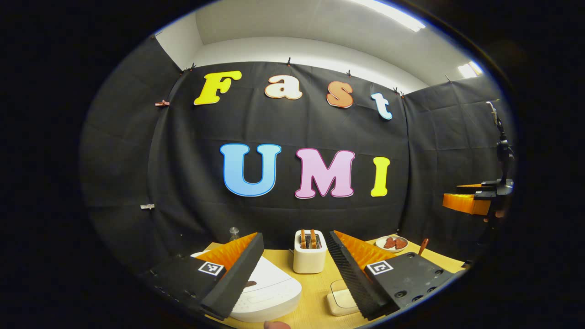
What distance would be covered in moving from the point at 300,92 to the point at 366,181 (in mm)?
764

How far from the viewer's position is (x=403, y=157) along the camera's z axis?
34.85 inches

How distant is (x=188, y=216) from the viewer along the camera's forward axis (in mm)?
653

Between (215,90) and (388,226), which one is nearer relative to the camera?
(215,90)

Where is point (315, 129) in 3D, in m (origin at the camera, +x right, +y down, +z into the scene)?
(0.132, -0.248, 0.812)

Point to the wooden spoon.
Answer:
(422,246)

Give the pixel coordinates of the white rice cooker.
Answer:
(269, 294)

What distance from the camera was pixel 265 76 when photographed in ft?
2.61

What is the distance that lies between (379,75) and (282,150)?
1.24 meters

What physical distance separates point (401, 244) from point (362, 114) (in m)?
0.96

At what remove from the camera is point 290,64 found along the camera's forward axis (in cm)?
83.0

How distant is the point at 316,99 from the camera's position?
2.730ft

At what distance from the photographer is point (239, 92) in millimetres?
760

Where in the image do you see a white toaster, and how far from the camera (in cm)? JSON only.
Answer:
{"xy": [309, 256], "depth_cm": 43.0}

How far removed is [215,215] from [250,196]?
0.25m

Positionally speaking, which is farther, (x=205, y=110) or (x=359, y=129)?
(x=359, y=129)

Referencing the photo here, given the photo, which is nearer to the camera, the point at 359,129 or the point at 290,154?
the point at 290,154

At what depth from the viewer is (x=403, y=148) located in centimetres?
89.0

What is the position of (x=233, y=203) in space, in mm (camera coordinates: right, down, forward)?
(-314, 219, 713)

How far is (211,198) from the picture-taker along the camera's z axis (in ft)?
2.27
